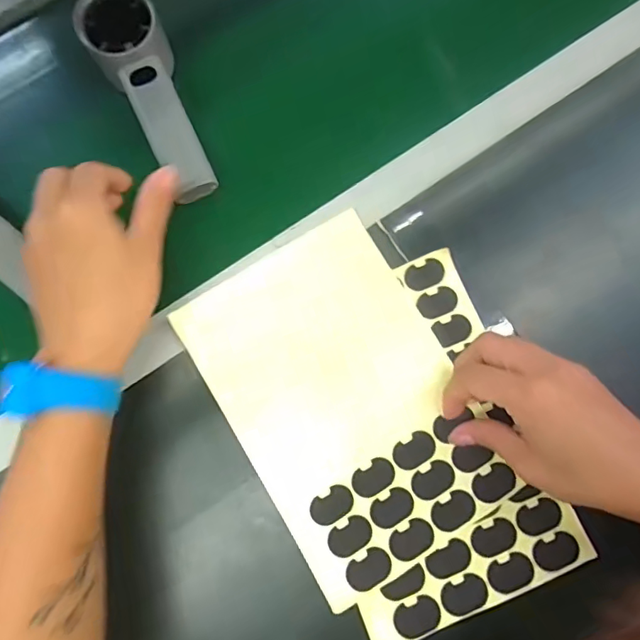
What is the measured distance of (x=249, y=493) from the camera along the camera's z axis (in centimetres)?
32.4

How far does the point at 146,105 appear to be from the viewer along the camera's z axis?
36.0cm

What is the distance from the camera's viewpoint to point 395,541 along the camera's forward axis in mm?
312

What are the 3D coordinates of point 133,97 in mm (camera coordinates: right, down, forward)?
(-136, -163, 362)

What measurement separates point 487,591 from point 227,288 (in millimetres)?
255

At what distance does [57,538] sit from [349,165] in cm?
36.2

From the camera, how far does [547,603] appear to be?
0.308 m

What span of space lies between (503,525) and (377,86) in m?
0.355

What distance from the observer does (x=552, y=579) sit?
309mm

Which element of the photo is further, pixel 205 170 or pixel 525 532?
pixel 205 170

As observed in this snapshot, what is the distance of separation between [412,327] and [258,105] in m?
0.262

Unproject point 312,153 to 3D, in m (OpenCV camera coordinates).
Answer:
(-0.007, -0.155, 0.461)

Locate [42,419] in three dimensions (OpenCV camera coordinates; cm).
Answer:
(-13.8, 4.9, 24.6)

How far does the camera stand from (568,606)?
0.307 metres

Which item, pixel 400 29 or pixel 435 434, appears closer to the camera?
pixel 435 434

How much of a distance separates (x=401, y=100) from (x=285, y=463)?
0.308 metres

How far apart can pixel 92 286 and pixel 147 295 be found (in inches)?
1.18

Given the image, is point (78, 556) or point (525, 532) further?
point (525, 532)

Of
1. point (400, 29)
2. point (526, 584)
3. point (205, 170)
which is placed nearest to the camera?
point (526, 584)

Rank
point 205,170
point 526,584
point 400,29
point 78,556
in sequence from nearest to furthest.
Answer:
point 78,556
point 526,584
point 205,170
point 400,29

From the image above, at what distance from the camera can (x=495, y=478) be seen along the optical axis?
0.321 metres

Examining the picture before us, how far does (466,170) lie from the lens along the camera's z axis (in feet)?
1.171

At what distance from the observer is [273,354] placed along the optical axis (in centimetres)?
33.5
